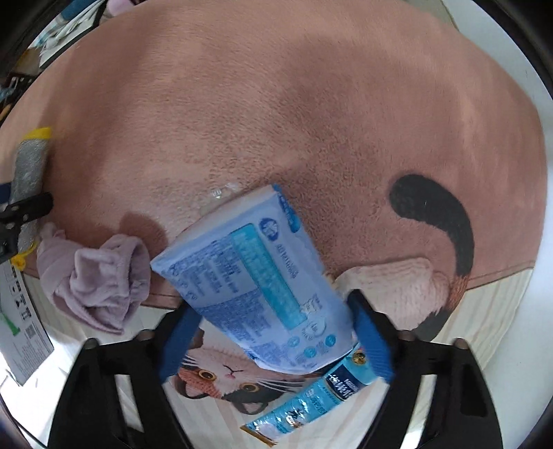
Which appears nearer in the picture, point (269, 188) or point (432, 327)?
point (269, 188)

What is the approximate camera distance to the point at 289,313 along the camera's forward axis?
9.4 centimetres

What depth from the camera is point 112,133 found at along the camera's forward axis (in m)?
0.100

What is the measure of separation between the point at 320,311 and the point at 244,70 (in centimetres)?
13.6

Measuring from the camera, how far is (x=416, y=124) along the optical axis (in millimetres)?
100

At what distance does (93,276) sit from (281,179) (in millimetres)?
123

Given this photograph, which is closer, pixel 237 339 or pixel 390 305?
pixel 237 339

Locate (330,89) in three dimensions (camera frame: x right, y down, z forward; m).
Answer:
(0.031, -0.081, 0.096)

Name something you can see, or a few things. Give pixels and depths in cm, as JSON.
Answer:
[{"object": "long blue snack sachet", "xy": [307, 404], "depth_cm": 14.0}, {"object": "blue tissue pack", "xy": [255, 279], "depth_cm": 8.9}, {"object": "crumpled lilac cloth", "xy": [100, 276], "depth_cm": 9.1}, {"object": "cat-shaped mat", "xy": [224, 372], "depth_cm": 15.5}]

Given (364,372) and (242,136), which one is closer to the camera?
(242,136)

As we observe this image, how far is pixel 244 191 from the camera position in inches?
4.45

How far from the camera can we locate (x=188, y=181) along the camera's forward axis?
111 mm

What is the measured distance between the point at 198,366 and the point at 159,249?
0.111 metres

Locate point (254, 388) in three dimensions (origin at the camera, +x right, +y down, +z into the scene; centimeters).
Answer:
(-1.8, 14.3, 16.2)

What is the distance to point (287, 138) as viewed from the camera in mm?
105

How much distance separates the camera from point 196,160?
0.108 meters

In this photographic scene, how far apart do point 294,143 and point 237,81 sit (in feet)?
0.163

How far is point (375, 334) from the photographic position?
8.0 cm
